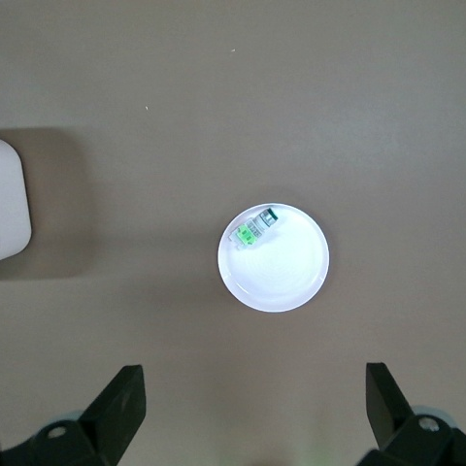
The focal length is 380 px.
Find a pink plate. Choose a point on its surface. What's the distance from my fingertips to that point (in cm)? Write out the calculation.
Where the fingertips would meet: pixel (254, 371), depth ~ 16.4 cm
Pink plate: pixel (292, 282), depth ~ 64.3 cm
Forward = object depth - fingertip depth = 64.3 - 16.4 = 47.9 cm
Right of the fingertips ~ 3.3 cm
Down from the fingertips ~ 2.1 cm
Total distance = sqrt(forward**2 + right**2 + down**2) = sqrt(47.9**2 + 3.3**2 + 2.1**2) = 48.1 cm
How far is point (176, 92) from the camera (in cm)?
60.6
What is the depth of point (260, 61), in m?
0.594
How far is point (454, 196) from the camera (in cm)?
61.6
